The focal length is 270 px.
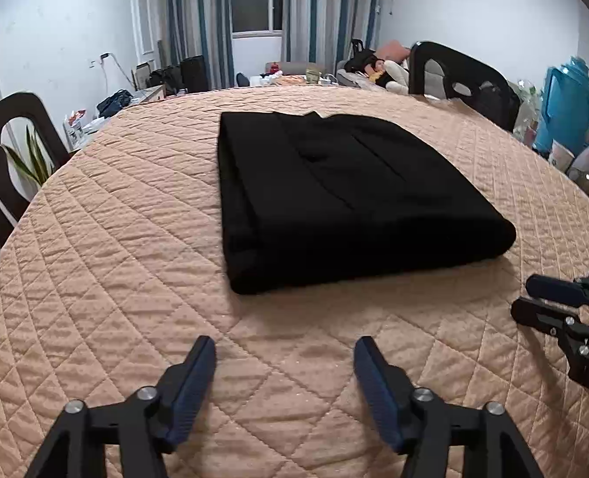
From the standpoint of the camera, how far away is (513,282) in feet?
0.495

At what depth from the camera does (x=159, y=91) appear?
7.294 ft

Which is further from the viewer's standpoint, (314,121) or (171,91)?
(171,91)

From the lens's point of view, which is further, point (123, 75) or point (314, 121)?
point (123, 75)

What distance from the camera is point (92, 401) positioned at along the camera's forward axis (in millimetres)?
85

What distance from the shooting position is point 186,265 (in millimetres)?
151

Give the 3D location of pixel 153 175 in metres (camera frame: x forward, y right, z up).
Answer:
(0.229, -0.135, 0.065)

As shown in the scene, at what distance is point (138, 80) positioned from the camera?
2.315m

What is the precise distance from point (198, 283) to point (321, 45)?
433.6cm

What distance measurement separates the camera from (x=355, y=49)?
3.156m

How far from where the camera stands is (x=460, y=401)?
0.095 m

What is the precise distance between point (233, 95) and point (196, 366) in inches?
19.10

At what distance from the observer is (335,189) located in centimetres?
16.0

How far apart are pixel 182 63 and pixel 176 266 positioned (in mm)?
3928

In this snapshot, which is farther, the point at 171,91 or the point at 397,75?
the point at 171,91

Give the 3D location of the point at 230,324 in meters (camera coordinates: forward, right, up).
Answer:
(0.125, -0.032, -0.042)

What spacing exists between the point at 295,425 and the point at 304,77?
1.855 m

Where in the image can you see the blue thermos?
(570,98)

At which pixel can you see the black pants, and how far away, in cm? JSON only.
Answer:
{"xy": [344, 198], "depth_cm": 15.3}
